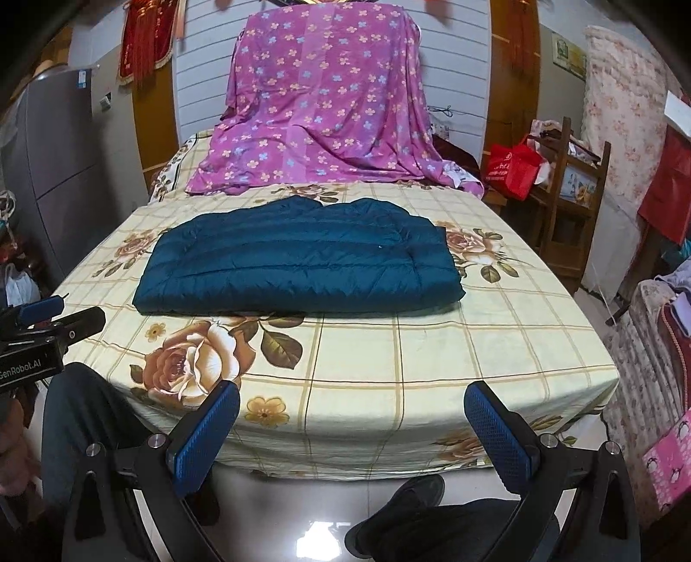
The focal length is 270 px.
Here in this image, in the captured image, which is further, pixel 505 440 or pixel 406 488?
pixel 406 488

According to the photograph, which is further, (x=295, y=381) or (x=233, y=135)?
(x=233, y=135)

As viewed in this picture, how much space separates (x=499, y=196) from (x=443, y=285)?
1112 mm

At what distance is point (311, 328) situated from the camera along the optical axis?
1.231 ft

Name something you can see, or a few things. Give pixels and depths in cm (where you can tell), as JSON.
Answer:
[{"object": "purple flowered sheet", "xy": [324, 108], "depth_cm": 99.2}, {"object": "wooden rack", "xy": [569, 194]}, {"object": "red bag", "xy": [511, 171], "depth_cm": 100.1}, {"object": "grey fridge", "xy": [56, 172]}]

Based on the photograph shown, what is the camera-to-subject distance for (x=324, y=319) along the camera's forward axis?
0.390 m

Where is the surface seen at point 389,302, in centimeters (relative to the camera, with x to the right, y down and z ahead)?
(5.8, -0.6, 37.1)

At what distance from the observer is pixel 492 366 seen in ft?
1.055

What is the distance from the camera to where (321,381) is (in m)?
0.311

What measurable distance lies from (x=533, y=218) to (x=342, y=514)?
1.445m

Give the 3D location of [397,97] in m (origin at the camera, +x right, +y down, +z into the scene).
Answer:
(0.223, -0.953, 0.926)

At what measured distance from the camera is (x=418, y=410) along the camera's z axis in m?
0.283

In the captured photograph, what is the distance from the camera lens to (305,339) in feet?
1.180

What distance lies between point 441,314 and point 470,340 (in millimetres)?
65

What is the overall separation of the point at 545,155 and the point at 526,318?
1139 millimetres

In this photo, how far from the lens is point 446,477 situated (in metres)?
0.556

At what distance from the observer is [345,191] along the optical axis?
85.0cm

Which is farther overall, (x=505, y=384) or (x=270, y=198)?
(x=270, y=198)
